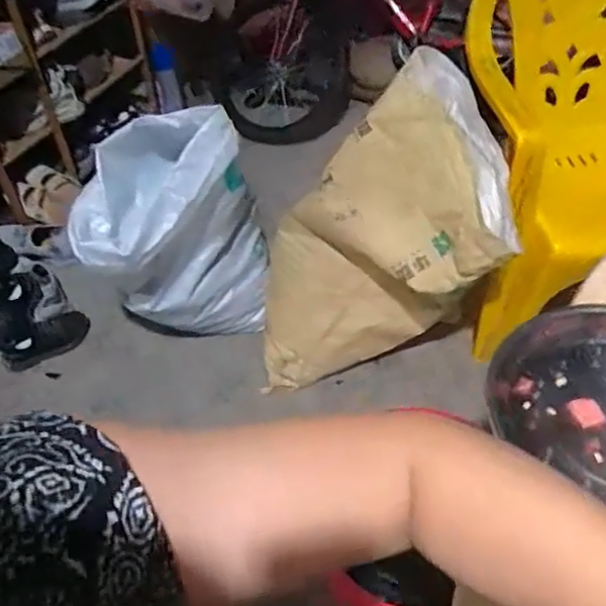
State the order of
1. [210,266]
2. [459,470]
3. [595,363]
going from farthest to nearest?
1. [210,266]
2. [595,363]
3. [459,470]

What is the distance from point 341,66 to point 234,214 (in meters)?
0.895

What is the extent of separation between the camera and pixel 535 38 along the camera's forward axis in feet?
4.261

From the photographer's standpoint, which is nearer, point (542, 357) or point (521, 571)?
point (521, 571)

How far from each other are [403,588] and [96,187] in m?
0.842

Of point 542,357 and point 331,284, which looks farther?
point 331,284

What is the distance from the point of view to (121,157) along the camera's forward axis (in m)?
1.146

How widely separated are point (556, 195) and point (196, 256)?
799mm

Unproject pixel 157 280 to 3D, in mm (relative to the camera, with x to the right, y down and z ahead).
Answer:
(-289, -45, 1239)

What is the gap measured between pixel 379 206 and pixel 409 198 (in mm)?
61

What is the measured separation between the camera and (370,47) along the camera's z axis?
75.24 inches

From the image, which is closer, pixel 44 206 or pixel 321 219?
pixel 321 219

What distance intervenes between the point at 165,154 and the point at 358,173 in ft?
1.168

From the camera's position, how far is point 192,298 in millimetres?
1250

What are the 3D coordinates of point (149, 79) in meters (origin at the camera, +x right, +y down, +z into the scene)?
(-0.436, -0.637, 1.781)

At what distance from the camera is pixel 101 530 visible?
0.759 feet

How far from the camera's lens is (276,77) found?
1.953m

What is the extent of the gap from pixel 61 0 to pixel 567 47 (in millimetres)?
1095

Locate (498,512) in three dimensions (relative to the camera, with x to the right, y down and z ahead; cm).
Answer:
(9.0, 9.7, 28.9)

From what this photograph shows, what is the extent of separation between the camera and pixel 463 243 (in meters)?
1.050

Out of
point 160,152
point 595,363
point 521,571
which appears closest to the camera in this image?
point 521,571

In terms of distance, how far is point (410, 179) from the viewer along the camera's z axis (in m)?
1.122

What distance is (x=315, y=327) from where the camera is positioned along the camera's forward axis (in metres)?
1.357
